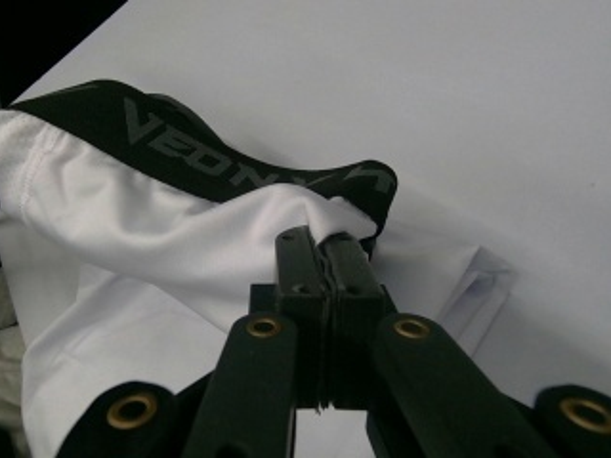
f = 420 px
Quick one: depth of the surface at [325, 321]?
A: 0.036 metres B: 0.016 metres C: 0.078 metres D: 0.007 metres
C

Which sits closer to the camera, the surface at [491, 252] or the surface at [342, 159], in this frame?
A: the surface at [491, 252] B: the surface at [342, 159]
A

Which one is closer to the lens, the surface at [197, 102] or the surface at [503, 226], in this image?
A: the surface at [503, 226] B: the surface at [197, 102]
A

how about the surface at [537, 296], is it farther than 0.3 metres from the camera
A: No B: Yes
A

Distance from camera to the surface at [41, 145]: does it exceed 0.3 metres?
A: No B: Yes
A

